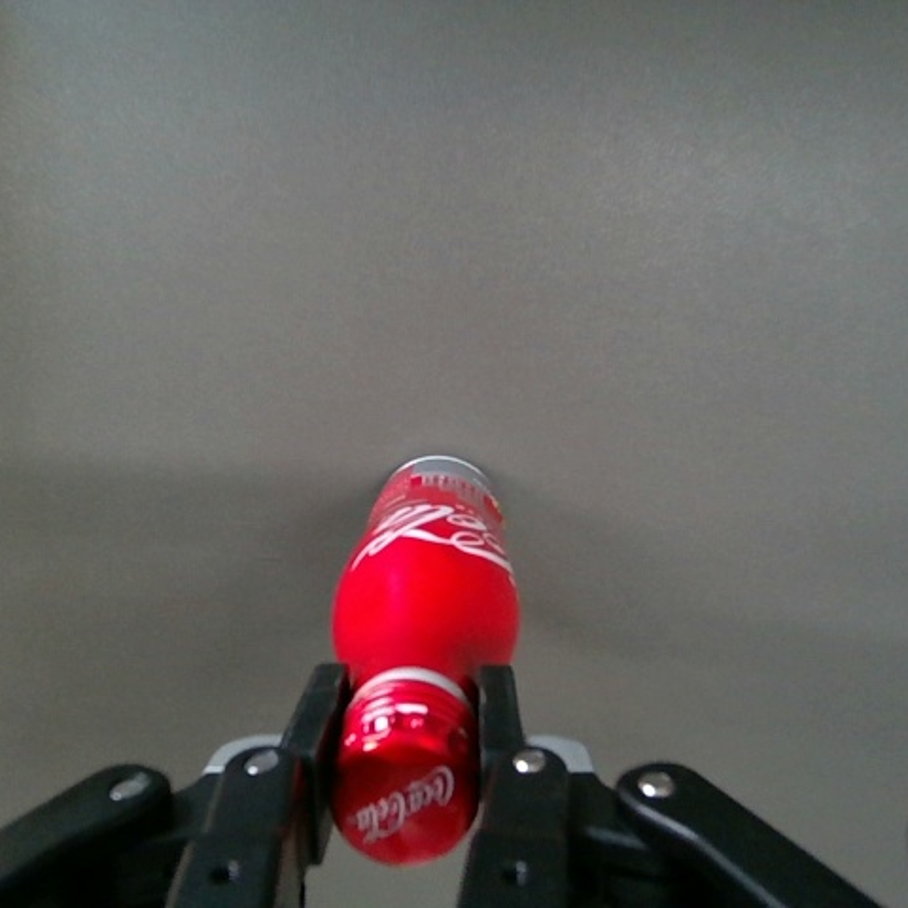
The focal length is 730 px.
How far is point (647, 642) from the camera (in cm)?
31.3
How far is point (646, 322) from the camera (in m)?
0.291
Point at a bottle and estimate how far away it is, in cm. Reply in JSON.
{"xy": [426, 613], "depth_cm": 15.9}
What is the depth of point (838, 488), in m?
0.301
